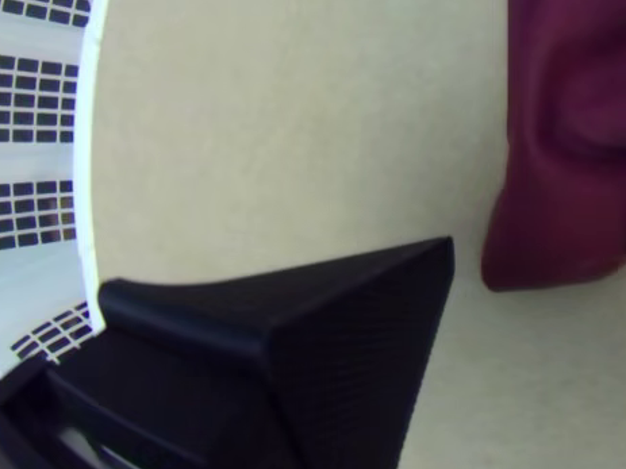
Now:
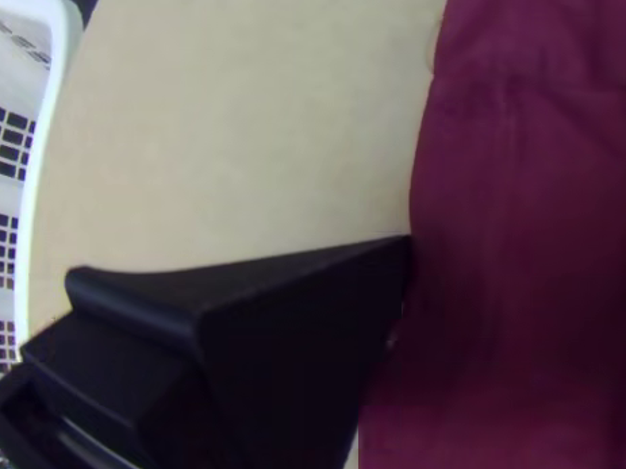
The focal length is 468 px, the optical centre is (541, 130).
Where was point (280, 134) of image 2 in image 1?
out of view
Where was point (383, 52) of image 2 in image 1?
out of view
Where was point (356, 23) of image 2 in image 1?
out of view
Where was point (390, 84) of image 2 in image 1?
out of view
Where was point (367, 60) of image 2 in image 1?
out of view
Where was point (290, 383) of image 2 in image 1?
on the gripper
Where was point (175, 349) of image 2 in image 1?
on the gripper
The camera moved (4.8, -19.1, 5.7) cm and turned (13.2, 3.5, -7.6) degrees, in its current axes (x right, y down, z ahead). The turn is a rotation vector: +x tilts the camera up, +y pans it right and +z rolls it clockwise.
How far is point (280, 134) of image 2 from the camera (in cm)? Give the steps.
Same point in image 1: out of view, so can't triangulate
Estimated depth ≈ 13.2 cm
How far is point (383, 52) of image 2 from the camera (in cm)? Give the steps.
Same point in image 1: out of view, so can't triangulate
Estimated depth ≈ 14.0 cm
